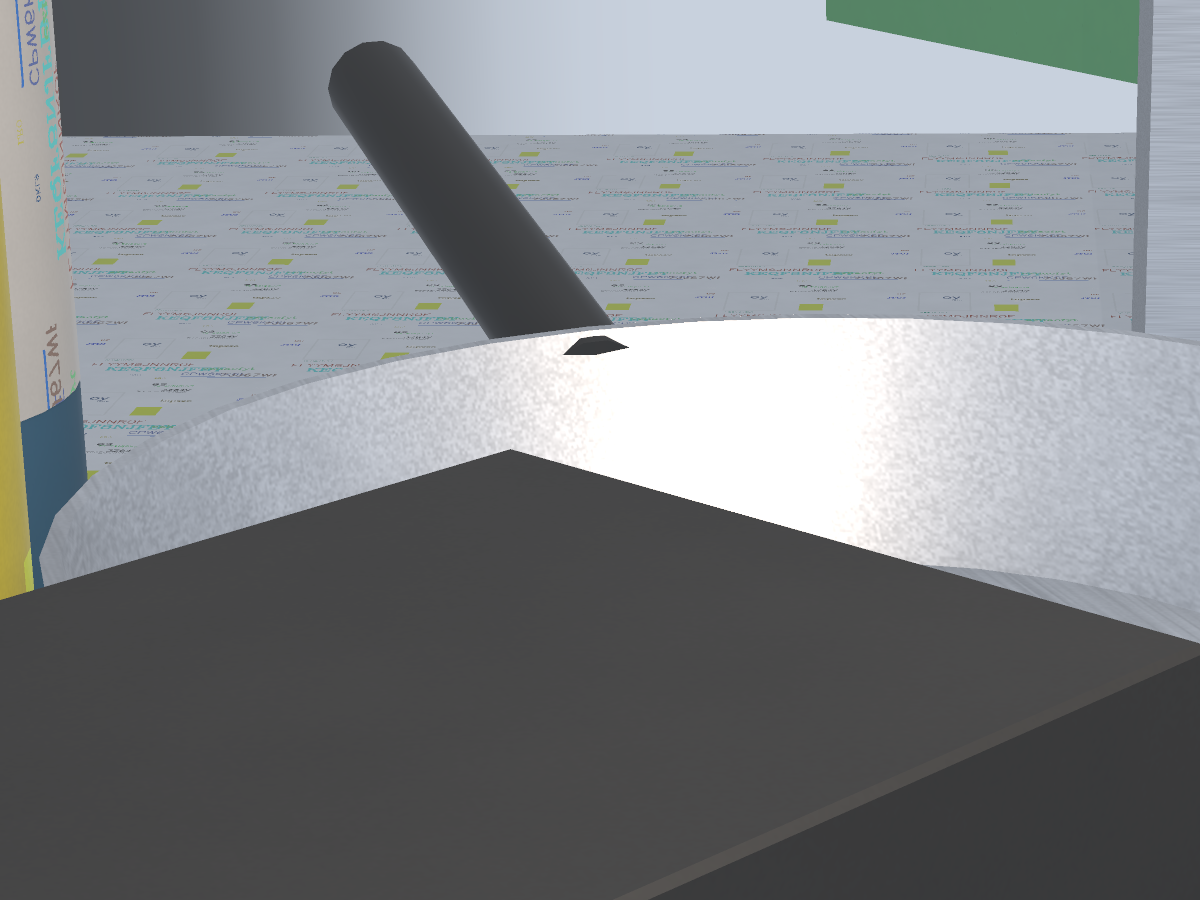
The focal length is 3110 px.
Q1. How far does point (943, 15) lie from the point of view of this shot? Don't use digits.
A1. five hundred sixty-nine centimetres

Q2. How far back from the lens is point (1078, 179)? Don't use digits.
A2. four hundred fifty-four centimetres

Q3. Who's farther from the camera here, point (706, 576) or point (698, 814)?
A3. point (706, 576)

